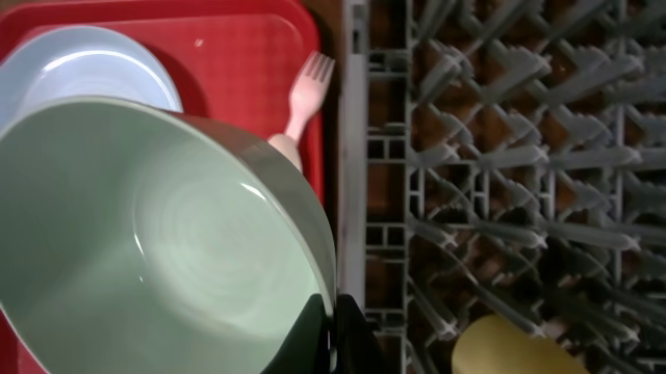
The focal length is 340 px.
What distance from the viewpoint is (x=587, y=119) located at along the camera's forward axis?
0.861 feet

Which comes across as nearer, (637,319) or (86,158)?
(86,158)

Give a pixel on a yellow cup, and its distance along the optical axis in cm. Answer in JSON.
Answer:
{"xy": [509, 351], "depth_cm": 22.4}

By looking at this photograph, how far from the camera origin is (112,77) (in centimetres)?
30.2

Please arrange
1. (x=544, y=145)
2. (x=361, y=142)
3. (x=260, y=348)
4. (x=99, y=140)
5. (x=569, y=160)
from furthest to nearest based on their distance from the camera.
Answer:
(x=544, y=145) > (x=569, y=160) > (x=361, y=142) > (x=260, y=348) > (x=99, y=140)

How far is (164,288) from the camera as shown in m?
0.14

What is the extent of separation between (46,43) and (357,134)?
0.982ft

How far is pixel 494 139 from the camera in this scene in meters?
0.28

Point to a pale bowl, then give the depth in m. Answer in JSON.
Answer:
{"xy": [156, 239], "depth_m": 0.134}

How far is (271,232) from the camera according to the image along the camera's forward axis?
0.407ft

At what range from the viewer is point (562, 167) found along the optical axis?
26.0cm

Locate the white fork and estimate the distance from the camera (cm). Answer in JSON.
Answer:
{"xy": [310, 88], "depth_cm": 27.1}

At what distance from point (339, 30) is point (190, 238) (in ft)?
0.76

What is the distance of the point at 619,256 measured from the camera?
0.27 m

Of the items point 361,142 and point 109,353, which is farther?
point 361,142

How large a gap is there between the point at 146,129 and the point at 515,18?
0.926 ft

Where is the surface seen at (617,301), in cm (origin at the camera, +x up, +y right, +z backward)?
(-9.3, 23.3, -27.0)

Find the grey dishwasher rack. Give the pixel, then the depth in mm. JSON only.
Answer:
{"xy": [500, 156], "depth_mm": 239}

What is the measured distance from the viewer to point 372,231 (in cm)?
28.4

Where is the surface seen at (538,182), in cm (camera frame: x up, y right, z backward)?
(0.3, 17.1, -27.5)

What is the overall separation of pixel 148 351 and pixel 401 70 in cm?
25.4
